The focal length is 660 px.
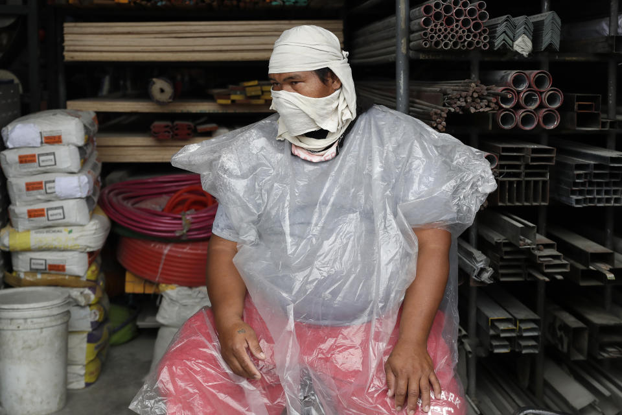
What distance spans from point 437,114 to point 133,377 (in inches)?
89.6

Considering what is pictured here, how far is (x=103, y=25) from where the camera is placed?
407cm

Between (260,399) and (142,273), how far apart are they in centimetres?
186

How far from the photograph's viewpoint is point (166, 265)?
3703 mm

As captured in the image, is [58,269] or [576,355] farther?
[58,269]

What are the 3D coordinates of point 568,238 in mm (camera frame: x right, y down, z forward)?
(1168, 142, 2982)

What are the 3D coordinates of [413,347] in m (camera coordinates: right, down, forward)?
(0.31, 0.43, 2.01)

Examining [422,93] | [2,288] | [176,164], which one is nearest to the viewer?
[176,164]

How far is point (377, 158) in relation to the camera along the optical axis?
2.27m

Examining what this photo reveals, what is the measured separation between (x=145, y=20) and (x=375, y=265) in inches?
136

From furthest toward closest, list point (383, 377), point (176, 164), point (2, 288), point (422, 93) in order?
point (2, 288), point (422, 93), point (176, 164), point (383, 377)

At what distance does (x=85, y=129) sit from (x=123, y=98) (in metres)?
0.92

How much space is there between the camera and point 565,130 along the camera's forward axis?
287cm

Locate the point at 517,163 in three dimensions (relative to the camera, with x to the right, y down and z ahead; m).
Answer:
(0.86, -0.19, 2.74)

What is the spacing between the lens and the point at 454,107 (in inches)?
106

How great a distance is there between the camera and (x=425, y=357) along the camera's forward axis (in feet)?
6.59

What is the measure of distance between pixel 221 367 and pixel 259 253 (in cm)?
41

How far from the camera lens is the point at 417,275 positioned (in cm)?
215

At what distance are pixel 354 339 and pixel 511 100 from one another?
4.05 ft

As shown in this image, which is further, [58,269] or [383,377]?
[58,269]

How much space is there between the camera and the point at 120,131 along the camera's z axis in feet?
14.4

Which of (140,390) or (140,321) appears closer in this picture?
(140,390)

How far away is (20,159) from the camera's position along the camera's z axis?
3.41m
